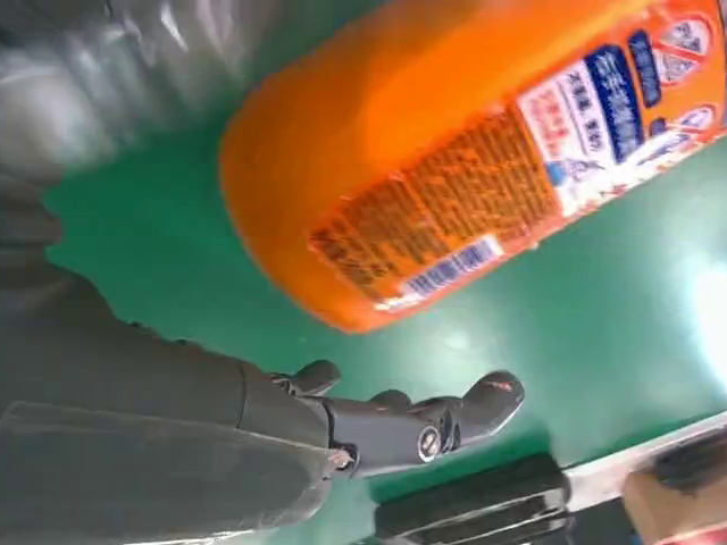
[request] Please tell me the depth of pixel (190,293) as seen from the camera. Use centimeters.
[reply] 23.3 cm
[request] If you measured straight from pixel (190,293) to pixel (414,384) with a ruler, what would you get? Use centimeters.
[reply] 20.1 cm
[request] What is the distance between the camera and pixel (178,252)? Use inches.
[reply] 8.2 in
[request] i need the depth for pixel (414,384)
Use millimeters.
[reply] 376 mm
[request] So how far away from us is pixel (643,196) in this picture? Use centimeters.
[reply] 24.3 cm
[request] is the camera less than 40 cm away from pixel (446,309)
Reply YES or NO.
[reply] YES
